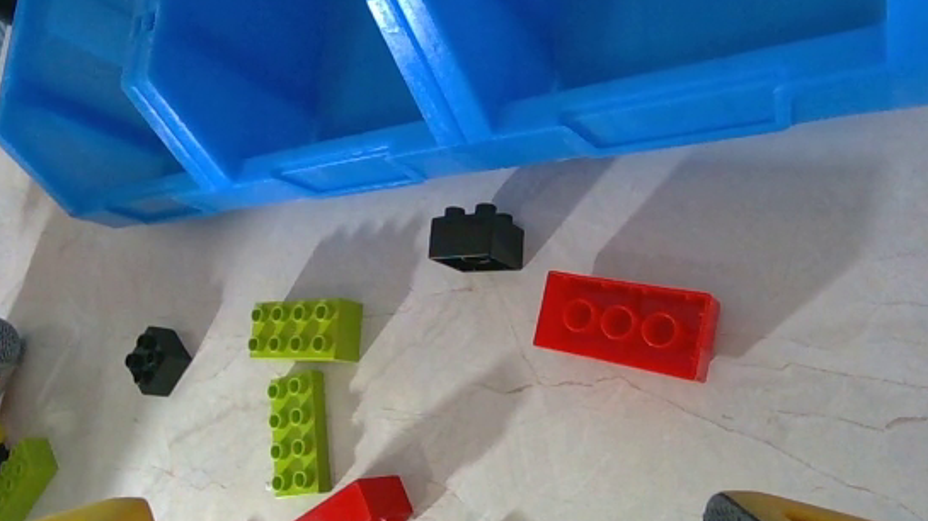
### In the image, is the blue bin at x=569, y=12 down or up with respect to the red lego at x=629, y=324?
up

### To be horizontally centred in the wrist-camera photo, does the red lego at x=629, y=324 need to move right or left?
left

### In the robot's view, is the red lego at x=629, y=324 narrower than 6.8 cm? Yes or no?
yes

